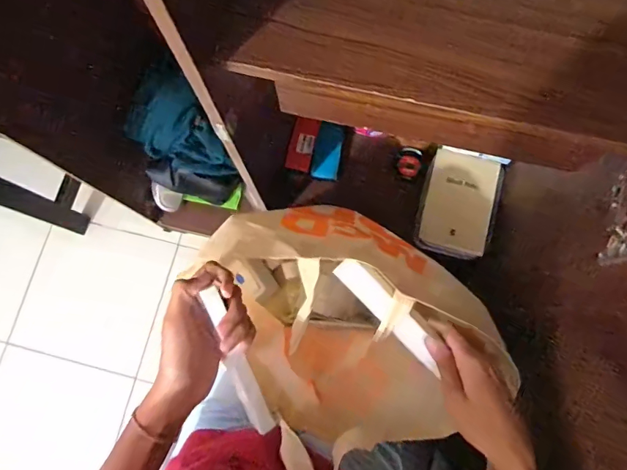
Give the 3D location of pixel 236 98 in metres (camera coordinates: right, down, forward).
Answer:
(-0.129, -0.228, 0.701)

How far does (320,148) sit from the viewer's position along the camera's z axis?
76.9cm

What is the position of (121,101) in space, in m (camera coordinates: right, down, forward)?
(-0.433, -0.301, 0.946)

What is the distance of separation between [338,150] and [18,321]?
3.669 ft

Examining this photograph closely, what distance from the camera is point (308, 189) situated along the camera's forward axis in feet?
2.577

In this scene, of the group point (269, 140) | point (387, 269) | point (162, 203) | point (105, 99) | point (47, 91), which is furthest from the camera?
point (162, 203)

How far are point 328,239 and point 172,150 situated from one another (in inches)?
22.42

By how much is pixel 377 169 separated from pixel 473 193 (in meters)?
0.177

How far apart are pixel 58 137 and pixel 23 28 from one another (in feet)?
0.748

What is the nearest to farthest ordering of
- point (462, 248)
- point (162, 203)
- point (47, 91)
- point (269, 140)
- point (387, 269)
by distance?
1. point (387, 269)
2. point (462, 248)
3. point (269, 140)
4. point (47, 91)
5. point (162, 203)

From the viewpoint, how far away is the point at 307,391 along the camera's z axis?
1.675 feet

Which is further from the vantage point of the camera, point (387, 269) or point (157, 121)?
point (157, 121)

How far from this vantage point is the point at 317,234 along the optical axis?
0.490 meters

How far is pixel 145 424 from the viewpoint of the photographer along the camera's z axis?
1.249 feet

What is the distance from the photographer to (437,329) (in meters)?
0.428

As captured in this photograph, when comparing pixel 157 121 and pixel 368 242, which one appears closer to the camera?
pixel 368 242

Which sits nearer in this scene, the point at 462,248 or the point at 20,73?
the point at 462,248

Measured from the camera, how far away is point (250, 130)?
736 millimetres

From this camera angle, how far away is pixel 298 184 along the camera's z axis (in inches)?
30.76

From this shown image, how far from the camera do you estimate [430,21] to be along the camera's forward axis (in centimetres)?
35.8

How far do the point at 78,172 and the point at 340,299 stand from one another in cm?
71.3

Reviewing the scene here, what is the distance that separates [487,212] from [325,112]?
0.371 m

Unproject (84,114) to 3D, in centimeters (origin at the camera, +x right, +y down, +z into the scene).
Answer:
(-49.5, -26.1, 90.9)
